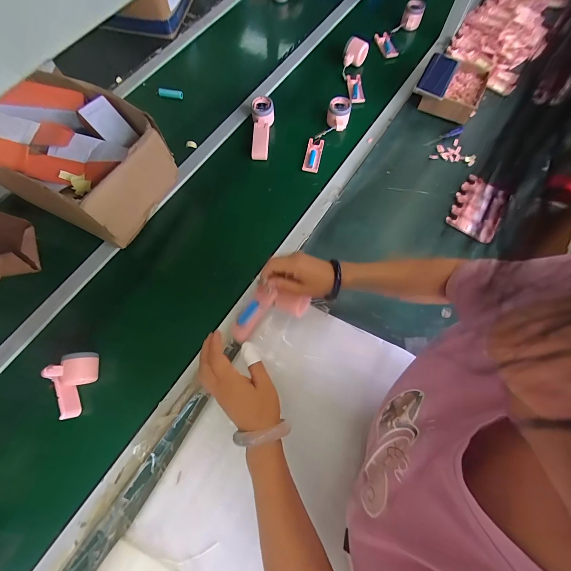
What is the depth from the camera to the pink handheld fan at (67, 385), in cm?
52.2
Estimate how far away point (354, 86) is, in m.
0.776
